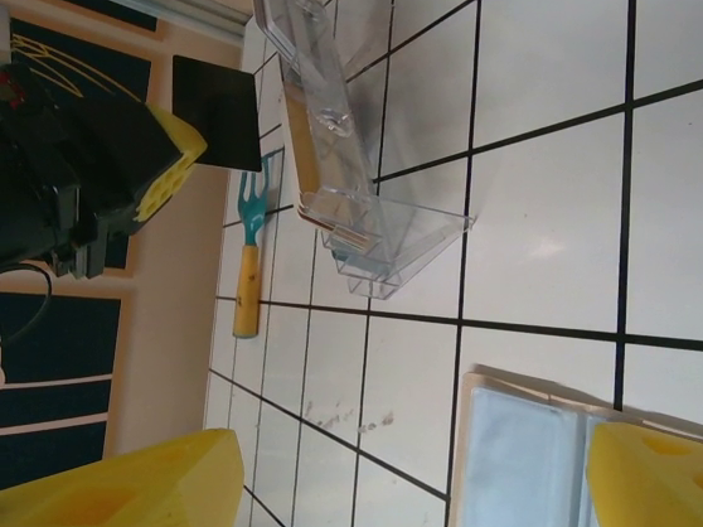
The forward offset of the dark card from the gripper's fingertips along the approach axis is 25.8cm.
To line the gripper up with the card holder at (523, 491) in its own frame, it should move 5.3cm right and 12.2cm down.
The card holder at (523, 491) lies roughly 16.1cm from the fingertips.
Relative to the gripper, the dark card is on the left.
